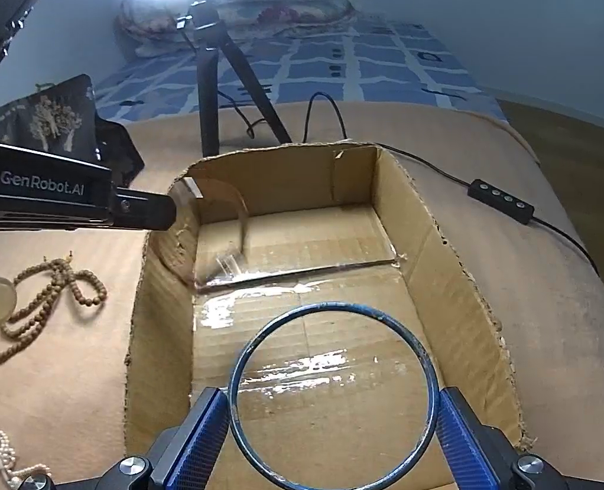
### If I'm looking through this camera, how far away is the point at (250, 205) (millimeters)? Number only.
309

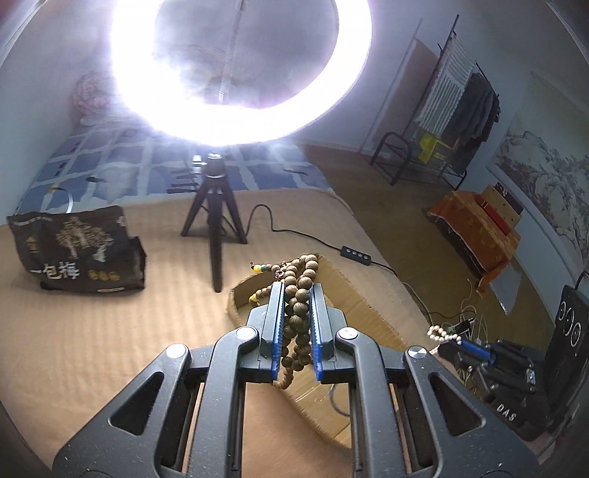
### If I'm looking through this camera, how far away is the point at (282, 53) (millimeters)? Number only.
170

